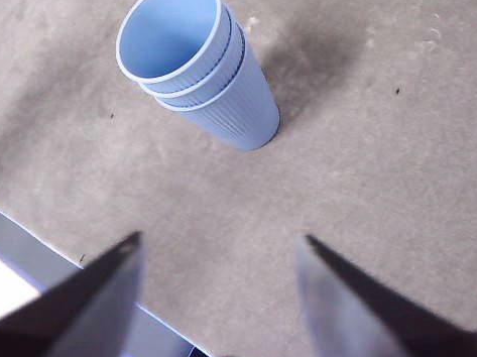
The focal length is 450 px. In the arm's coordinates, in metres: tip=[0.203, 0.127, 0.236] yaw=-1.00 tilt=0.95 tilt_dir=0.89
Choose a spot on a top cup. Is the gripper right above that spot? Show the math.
Top cup: at (173, 35)
Spot straight below the gripper: (349, 340)
Gap right in the picture ≈ -0.084 m
Gap up in the picture ≈ 0.204 m
Picture right, in the arm's axes = (cos(yaw), sin(yaw)) = (cos(-1.00), sin(-1.00)) = (0.540, -0.841)
Picture up, in the arm's axes = (-sin(yaw), cos(yaw)) = (0.841, 0.540)
Move = gap right × picture right + gap up × picture up = -0.084 × (0.540, -0.841) + 0.204 × (0.841, 0.540) = (0.126, 0.181) m
Target = tip + move = (0.203, 0.127) + (0.126, 0.181) = (0.329, 0.308) m
Distance to move = √(0.126² + 0.181²) = 0.221 m
Lined up (within 0.02 m)? 0.221 ≥ 0.02, so no
